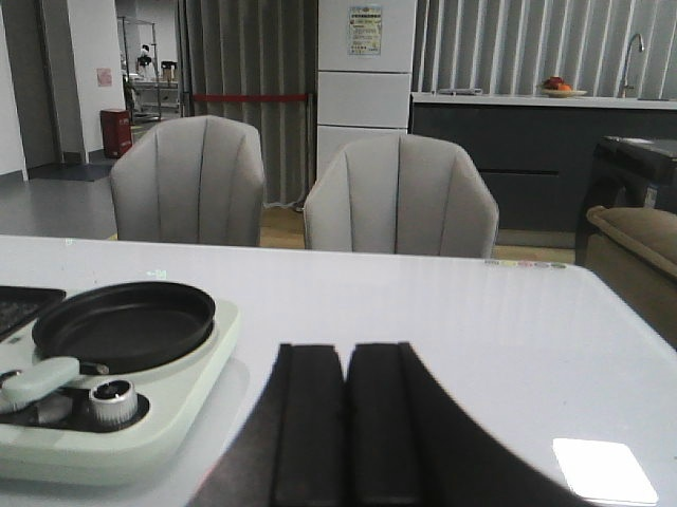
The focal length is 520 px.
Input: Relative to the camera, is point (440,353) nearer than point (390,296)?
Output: yep
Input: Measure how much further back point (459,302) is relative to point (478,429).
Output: 66.5 cm
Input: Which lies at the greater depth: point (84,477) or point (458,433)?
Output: point (84,477)
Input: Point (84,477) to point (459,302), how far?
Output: 52.3 cm
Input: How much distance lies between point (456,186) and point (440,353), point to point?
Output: 76.6 cm
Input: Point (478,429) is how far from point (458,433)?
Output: 0.4 cm
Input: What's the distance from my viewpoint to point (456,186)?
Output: 130.6 cm
